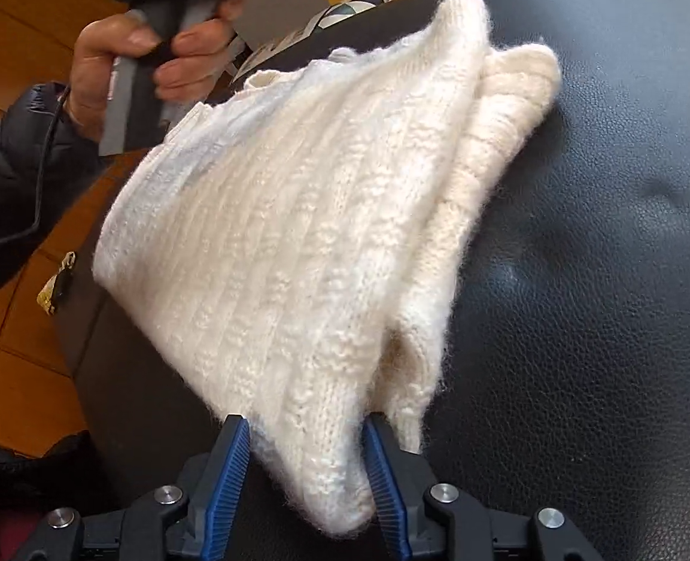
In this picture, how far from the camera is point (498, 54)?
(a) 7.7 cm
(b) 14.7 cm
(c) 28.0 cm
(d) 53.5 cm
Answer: b
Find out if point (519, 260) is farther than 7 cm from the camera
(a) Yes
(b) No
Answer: a
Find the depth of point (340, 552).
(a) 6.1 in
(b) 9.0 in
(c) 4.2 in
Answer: c
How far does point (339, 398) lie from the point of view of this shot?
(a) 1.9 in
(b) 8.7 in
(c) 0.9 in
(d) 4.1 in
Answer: d
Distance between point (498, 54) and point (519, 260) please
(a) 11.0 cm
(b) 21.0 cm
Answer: a
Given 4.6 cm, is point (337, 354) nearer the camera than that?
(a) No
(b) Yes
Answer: a
